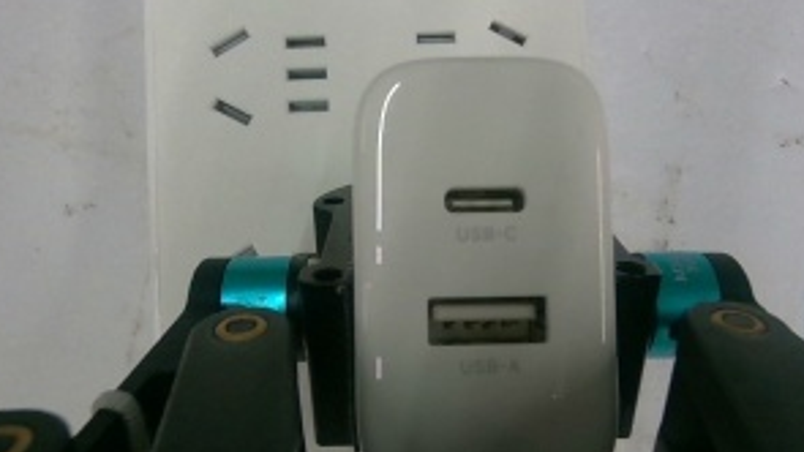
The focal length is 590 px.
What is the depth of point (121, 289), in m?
0.137
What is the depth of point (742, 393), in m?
0.064
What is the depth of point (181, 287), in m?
0.109
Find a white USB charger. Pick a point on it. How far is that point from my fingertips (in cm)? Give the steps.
Where the fingertips would meet: at (455, 303), depth: about 11.2 cm
White USB charger: at (489, 270), depth: about 7.6 cm
Ahead = object depth - fingertip depth = 7.6 - 11.2 = -3.6 cm
Right of the fingertips: about 0.2 cm
Down from the fingertips: about -0.6 cm
Total distance = sqrt(ahead^2 + right^2 + down^2) = sqrt((-3.6)^2 + 0.2^2 + (-0.6)^2) = 3.7 cm
